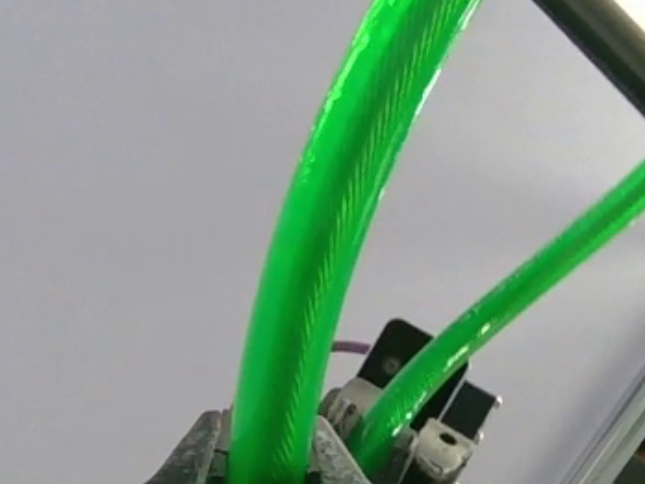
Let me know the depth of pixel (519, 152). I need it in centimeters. roughly 80.0 centimeters
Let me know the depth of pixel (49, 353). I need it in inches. roughly 26.7 inches
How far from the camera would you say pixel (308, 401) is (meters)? roughly 0.103 meters
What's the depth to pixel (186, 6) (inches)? roughly 27.9 inches
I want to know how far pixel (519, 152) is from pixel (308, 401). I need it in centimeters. roughly 73.0 centimeters
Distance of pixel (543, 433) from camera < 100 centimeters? yes
